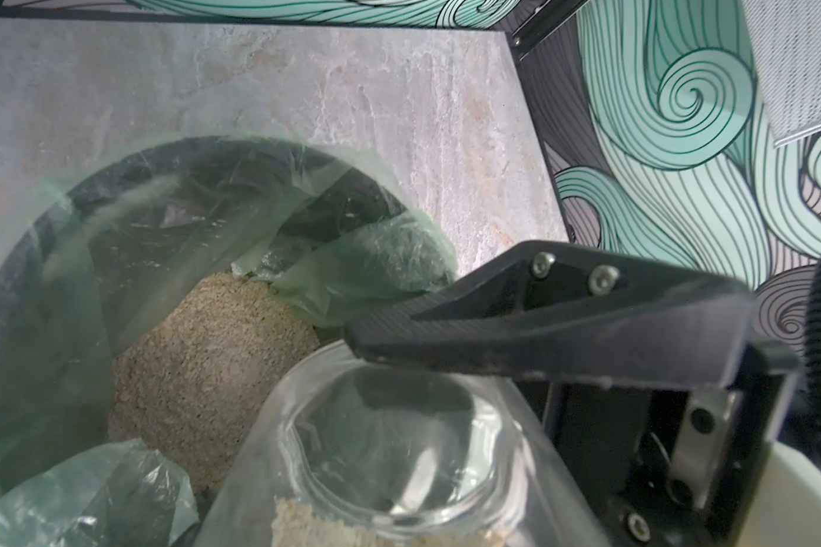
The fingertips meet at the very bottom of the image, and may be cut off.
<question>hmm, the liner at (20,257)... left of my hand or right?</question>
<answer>Left, judging by the image.</answer>
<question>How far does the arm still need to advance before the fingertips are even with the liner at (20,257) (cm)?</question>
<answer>I'd say 5.7 cm.</answer>
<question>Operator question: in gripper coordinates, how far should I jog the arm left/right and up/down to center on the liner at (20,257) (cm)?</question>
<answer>Go 11.8 cm left and 4.6 cm up.</answer>
